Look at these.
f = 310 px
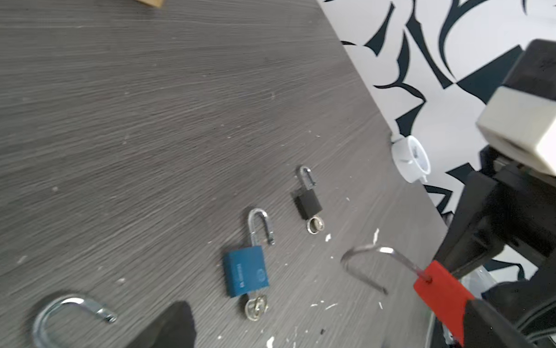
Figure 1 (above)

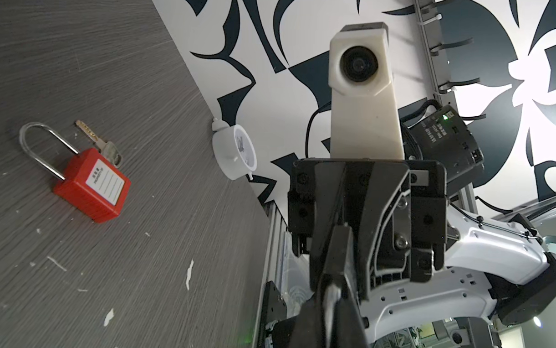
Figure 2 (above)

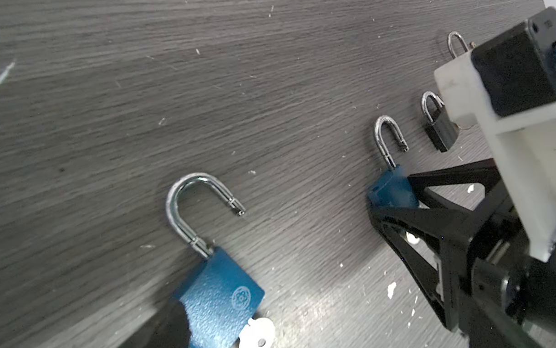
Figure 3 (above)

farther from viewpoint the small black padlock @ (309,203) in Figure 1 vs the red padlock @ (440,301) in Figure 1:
small black padlock
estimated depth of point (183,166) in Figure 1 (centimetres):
29
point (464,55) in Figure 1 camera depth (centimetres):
58
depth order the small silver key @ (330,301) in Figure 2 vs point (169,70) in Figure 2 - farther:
point (169,70) in Figure 2
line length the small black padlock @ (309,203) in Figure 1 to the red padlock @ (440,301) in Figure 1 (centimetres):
22
